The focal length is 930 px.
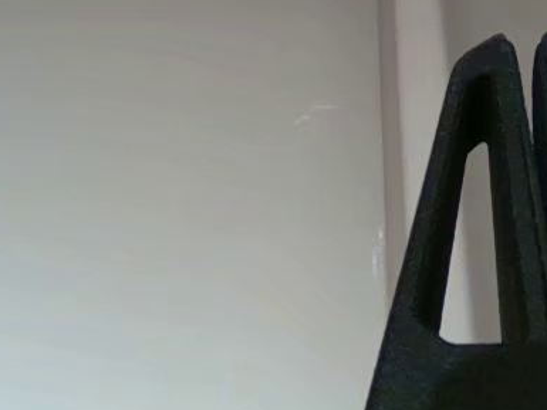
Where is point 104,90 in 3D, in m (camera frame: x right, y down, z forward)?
(-0.064, -0.045, 0.373)

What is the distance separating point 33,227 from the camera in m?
0.340

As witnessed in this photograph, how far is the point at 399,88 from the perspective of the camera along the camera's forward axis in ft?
0.908

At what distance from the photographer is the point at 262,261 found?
0.321 metres

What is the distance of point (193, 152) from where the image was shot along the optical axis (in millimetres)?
351

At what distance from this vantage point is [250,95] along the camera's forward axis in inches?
14.28

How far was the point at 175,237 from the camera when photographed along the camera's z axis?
331mm

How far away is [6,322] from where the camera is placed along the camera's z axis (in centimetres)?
32.1

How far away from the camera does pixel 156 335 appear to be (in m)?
0.311

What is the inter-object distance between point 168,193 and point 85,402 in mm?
78

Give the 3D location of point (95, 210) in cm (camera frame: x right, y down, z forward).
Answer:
(-6.0, 0.1, 34.1)

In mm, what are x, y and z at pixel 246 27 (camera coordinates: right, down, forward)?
(-10, -73, 384)

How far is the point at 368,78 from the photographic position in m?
0.361
